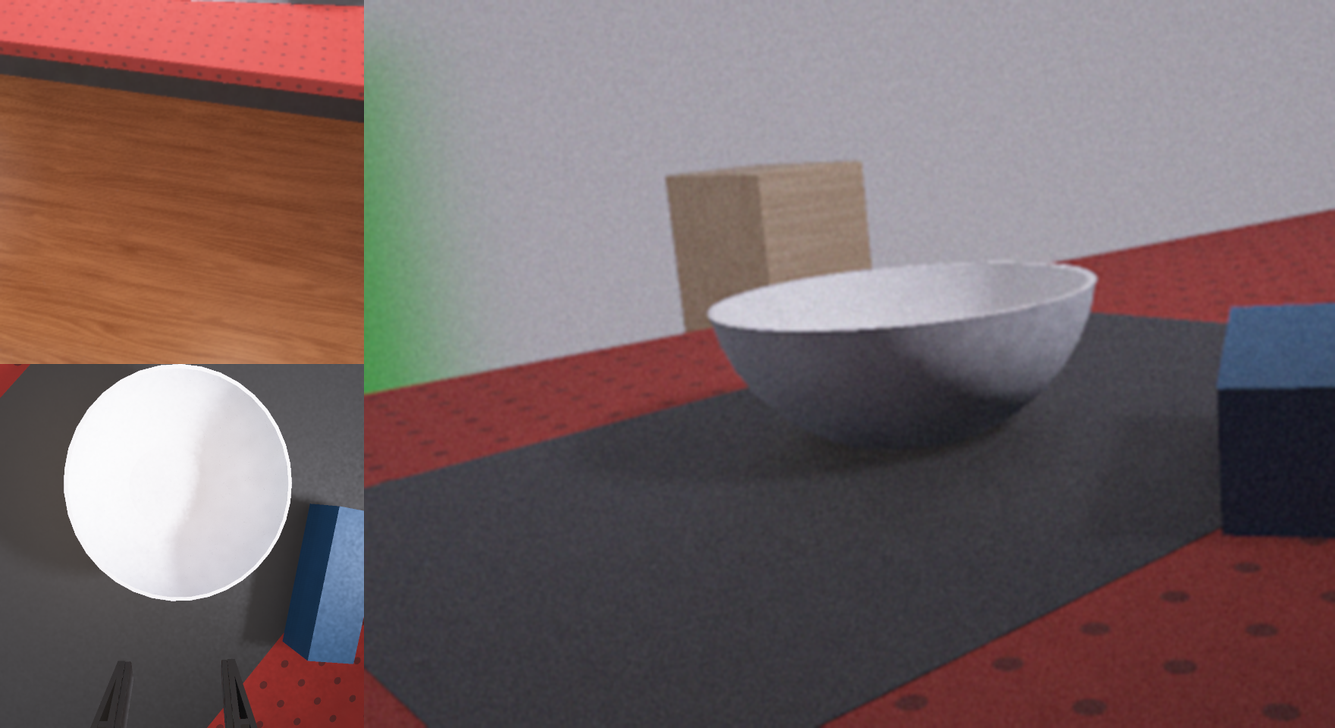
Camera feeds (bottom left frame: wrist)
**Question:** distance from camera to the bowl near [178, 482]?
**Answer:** 396mm

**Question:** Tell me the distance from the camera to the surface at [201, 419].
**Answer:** 376mm

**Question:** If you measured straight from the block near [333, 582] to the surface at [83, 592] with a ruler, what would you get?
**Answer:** 237mm

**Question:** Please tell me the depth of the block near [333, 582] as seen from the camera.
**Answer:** 396mm

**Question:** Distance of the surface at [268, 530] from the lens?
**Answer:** 368mm

